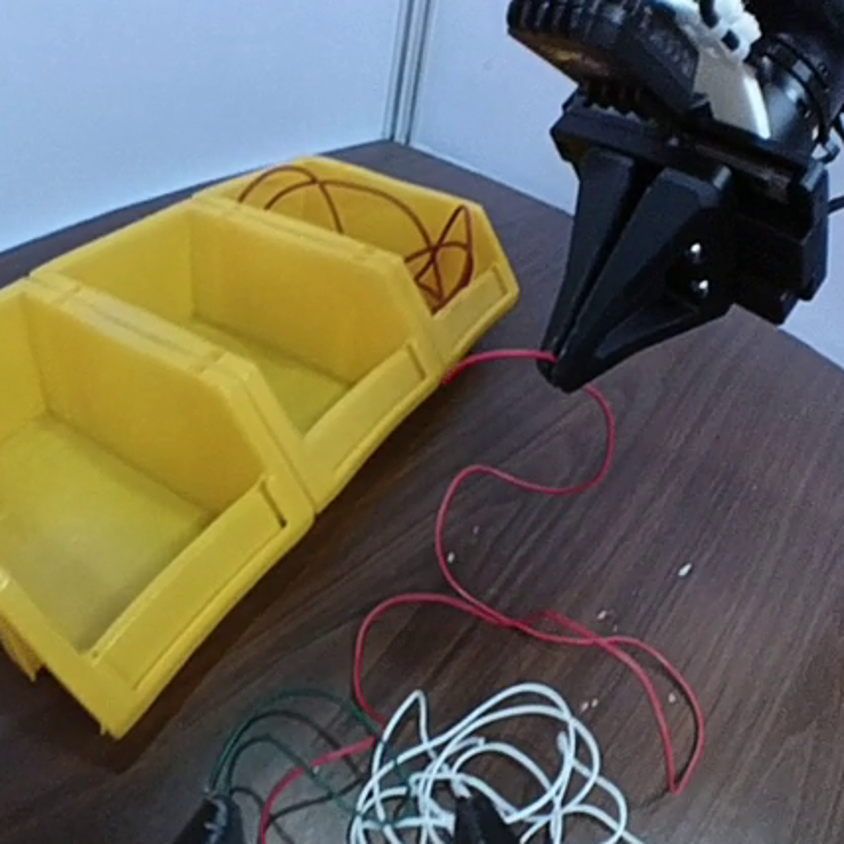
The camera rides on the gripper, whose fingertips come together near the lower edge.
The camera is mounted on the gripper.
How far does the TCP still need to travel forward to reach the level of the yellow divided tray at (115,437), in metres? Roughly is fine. 0.22 metres
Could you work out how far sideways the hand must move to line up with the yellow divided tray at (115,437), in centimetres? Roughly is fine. left 11 centimetres
